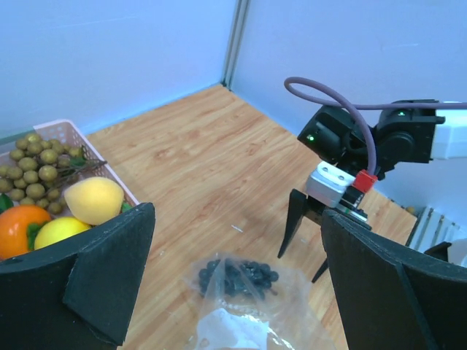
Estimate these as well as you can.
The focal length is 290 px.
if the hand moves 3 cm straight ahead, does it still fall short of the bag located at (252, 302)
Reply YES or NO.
YES

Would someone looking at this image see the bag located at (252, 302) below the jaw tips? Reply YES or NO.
YES.

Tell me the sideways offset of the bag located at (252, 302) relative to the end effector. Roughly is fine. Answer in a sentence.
Relative to the jaws, the side-to-side position of the bag located at (252, 302) is 2 cm right.

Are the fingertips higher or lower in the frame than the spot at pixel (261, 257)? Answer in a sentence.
In the frame, the fingertips appear higher than the spot at pixel (261, 257).

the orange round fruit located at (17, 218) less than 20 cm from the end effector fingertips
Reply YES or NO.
NO

